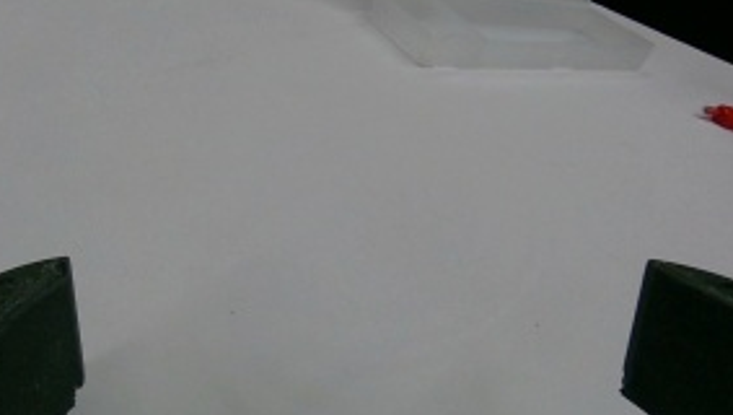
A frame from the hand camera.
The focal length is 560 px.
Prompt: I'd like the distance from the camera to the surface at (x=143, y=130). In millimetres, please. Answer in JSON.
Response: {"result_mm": 234}

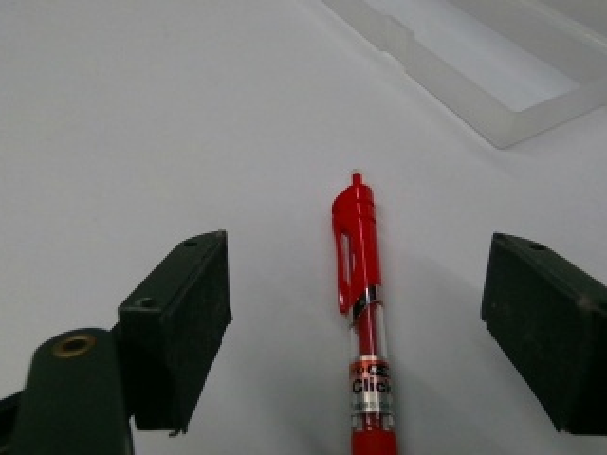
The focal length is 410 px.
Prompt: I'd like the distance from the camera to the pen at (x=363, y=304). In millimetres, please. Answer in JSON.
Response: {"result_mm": 129}

